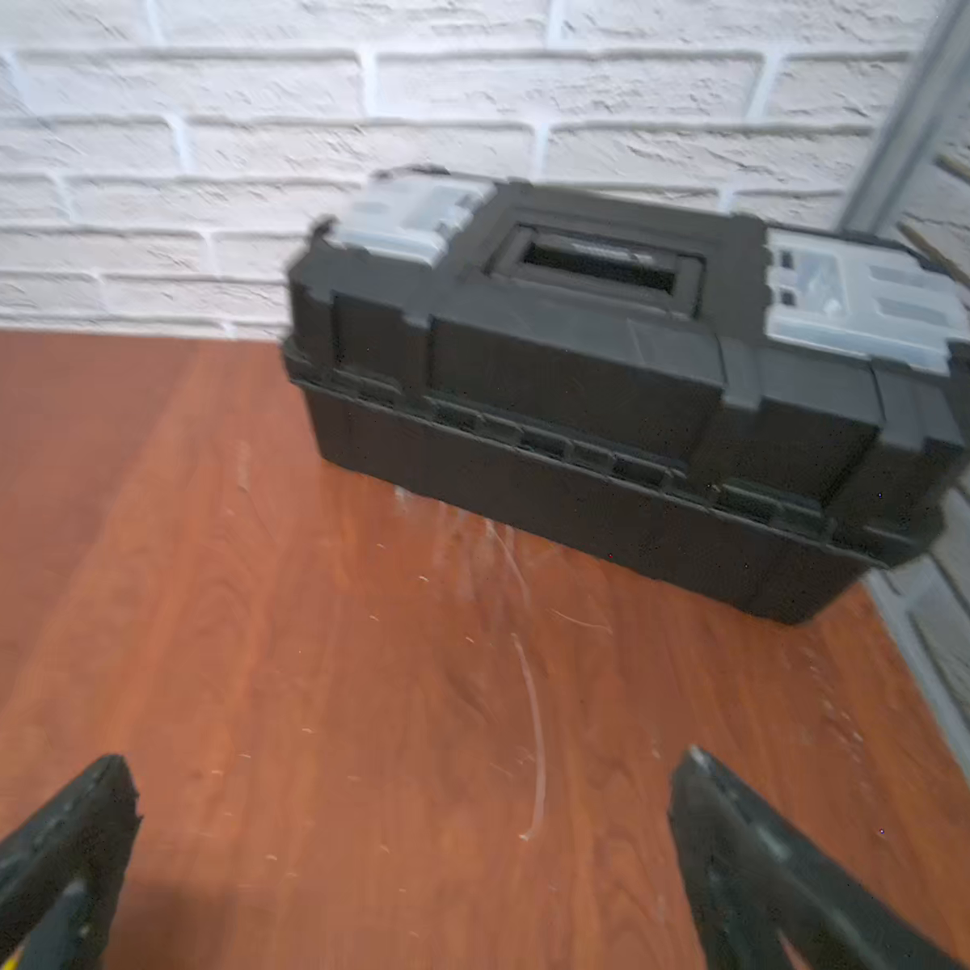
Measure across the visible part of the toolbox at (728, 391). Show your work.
Physical size ≈ 38.9 cm
Edge pixels: (306, 240), (961, 475)
Size in pixels = √((961 - 306)² + (475 - 240)²) = 696 px
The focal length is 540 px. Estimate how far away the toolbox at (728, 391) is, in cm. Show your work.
Depth = focal length · physical size / size in pixels = 540 · 38.9 / 696 = 30.2 cm
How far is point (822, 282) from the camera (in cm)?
32.7
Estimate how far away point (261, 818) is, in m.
0.307
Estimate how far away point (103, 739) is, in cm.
33.7
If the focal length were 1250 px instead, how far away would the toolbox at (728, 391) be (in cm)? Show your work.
Depth = focal length · physical size / size in pixels = 1250 · 38.9 / 696 = 69.9 cm
